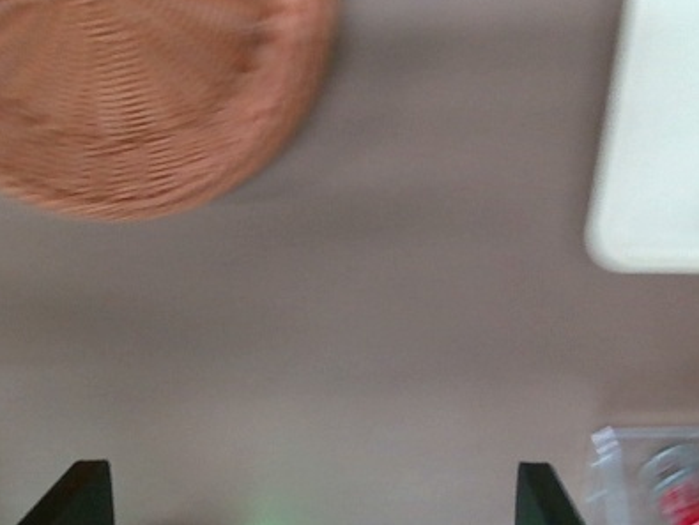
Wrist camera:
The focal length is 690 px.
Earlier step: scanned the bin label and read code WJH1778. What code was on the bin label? WJH1778
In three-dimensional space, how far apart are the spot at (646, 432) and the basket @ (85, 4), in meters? 0.539 m
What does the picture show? A blurry view of a grey-brown surface with part of a reddish-brown woven basket, a white tray-like object, a clear plastic container with something red in it, and two dark gripper fingertips at the bottom edge.
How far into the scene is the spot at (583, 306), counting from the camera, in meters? 0.525 m
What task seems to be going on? Unclear, perhaps moving tabletop items
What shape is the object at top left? Round
